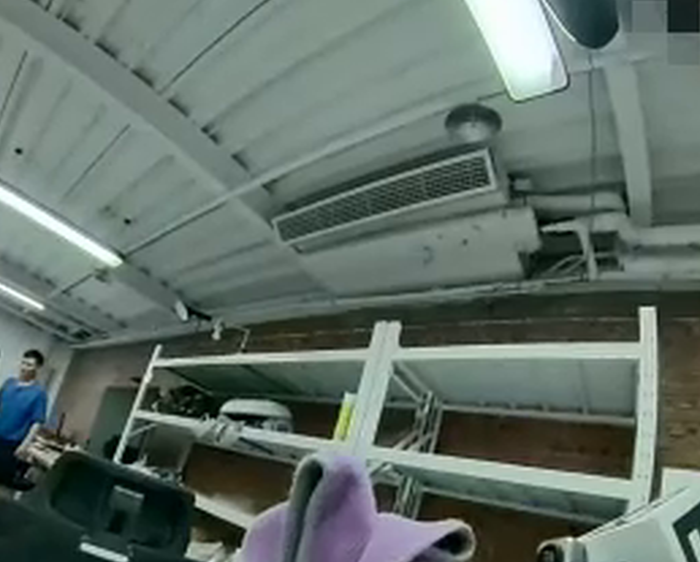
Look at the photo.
1. Find which of the spot at pixel (307, 226) and the spot at pixel (359, 446) lies farther from the camera. Format: JSON
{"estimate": "spot at pixel (307, 226)"}
2. From this vantage point, how far off is the spot at pixel (33, 120), in cm? Format: JSON
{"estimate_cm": 231}
3. How far is the spot at pixel (307, 226) located from the spot at pixel (33, 120), in cm? Format: JSON
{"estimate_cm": 201}
4. Any idea how far the spot at pixel (142, 101) is from the spot at pixel (359, 446), in cm? Format: JSON
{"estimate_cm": 203}
5. From where the camera stands, is the spot at pixel (142, 101) or the spot at pixel (516, 541) closer? Format: JSON
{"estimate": "spot at pixel (516, 541)"}
6. Please tell me the depth of the spot at pixel (33, 123) as seen from the camera. (in cm) Format: JSON
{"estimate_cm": 233}
7. In this picture, how far from the camera is the spot at pixel (587, 321), in cm? Format: JSON
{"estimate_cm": 210}
8. How far from the spot at pixel (516, 541) is the spot at pixel (33, 123), in cm? Format: JSON
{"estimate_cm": 374}
